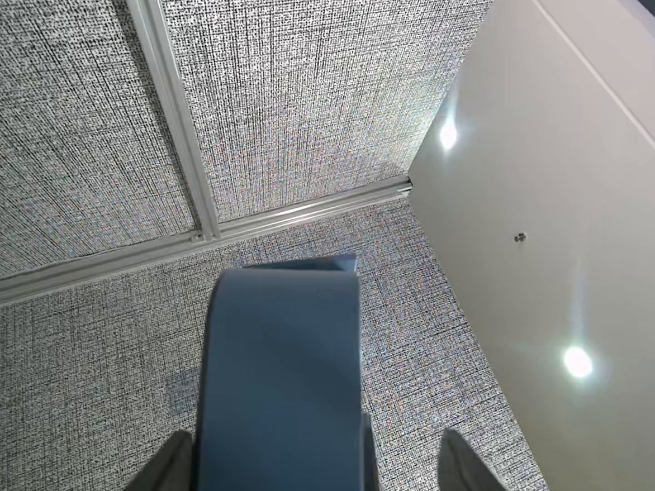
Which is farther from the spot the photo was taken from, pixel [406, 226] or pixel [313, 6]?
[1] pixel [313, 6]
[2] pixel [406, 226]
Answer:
[2]
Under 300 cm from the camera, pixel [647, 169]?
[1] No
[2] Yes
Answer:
[2]
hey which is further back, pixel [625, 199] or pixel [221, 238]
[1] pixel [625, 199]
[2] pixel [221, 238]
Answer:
[1]
